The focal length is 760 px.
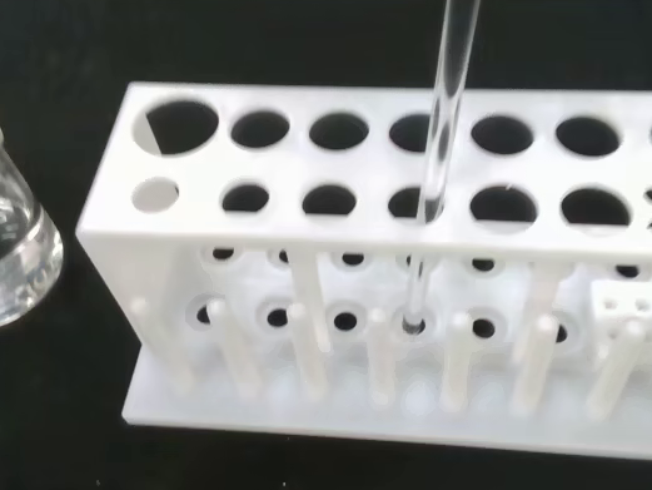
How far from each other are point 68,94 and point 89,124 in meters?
0.028

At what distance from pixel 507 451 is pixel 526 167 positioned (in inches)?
4.29

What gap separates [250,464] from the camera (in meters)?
0.292

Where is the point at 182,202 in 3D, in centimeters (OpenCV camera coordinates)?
(-4.8, -1.4, 25.7)

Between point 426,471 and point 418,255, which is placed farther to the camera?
point 426,471

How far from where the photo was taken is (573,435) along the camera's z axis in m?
0.282

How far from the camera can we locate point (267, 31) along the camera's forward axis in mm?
438

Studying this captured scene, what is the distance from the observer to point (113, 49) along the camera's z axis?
440 millimetres

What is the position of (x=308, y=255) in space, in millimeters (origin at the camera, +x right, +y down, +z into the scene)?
(-6, 3, 252)

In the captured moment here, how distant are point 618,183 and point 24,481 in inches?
9.50

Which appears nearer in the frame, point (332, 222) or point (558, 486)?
point (332, 222)

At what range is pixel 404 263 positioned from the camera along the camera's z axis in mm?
333

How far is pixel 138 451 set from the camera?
299 millimetres

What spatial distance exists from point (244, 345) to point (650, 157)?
15.2 centimetres

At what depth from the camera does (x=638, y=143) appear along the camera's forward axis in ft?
0.830

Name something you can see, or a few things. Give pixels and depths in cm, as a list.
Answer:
- rack (372, 169): 25.8 cm
- rod (446, 104): 20.5 cm

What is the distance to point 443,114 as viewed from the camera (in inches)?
8.20

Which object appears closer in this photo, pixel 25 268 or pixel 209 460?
pixel 209 460
